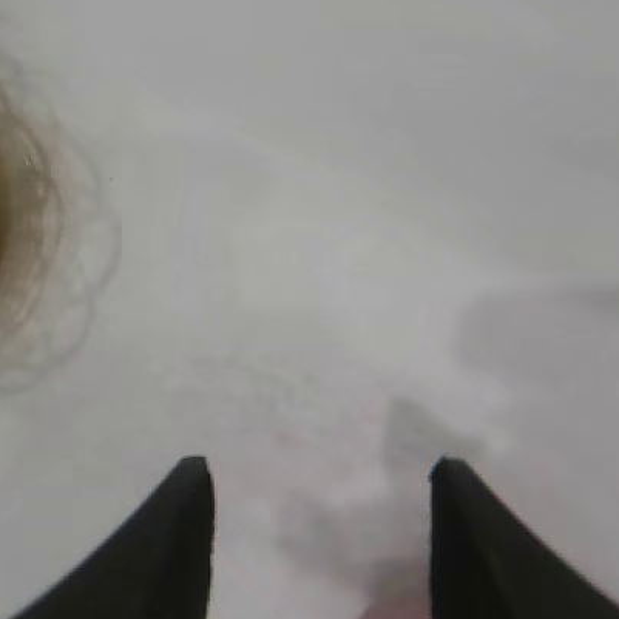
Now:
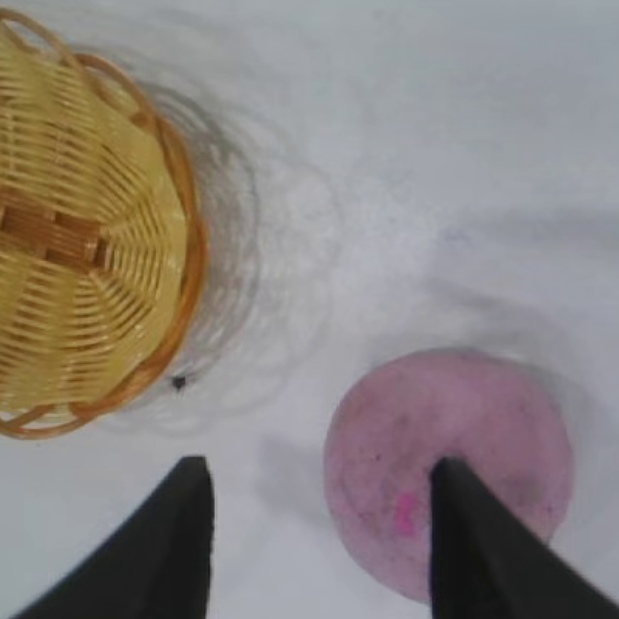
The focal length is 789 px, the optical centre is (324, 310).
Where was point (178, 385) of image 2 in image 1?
hidden
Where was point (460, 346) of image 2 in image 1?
hidden
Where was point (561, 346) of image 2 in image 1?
hidden
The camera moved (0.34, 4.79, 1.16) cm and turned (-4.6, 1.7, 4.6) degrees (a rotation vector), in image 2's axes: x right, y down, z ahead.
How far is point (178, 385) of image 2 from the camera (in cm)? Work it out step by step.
Match in image 1: hidden, so can't triangulate
Depth by eye ~ 28.1 cm
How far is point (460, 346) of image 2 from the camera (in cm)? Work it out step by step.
Match in image 1: hidden, so can't triangulate
Depth by eye ~ 24.9 cm
